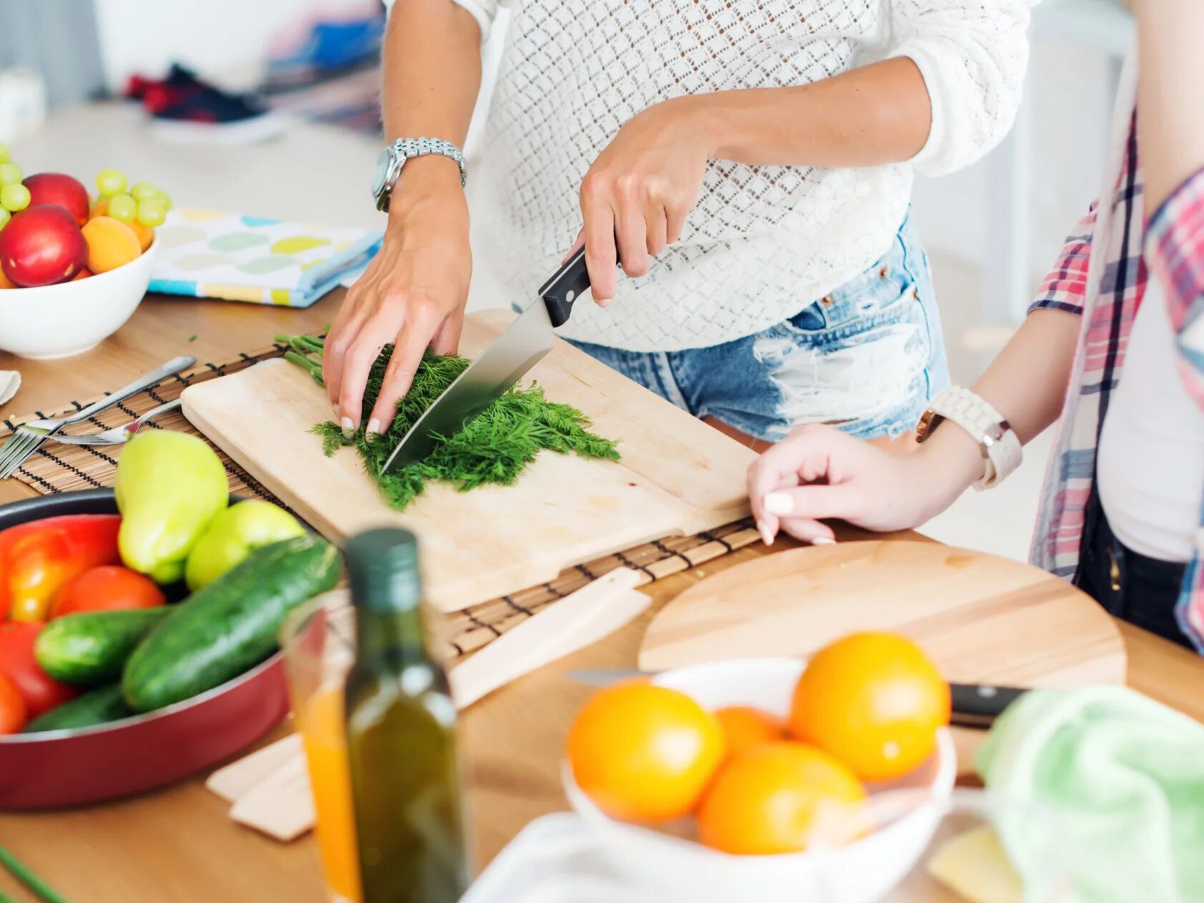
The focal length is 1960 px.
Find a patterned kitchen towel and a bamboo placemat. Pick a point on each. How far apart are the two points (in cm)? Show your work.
Patterned kitchen towel: pixel (257, 257), depth: about 163.1 cm
Bamboo placemat: pixel (239, 482), depth: about 129.5 cm
Gap in the image plane: about 18.5 cm
Depth gap = 163.1 - 129.5 = 33.6 cm
Distance = sqrt(gap in the image plane^2 + depth gap^2) = sqrt(18.5^2 + 33.6^2) = 38.4 cm
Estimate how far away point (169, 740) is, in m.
0.99
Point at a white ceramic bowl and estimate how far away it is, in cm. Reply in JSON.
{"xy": [49, 310], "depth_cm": 143.9}
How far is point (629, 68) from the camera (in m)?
1.44
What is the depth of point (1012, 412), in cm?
123.6
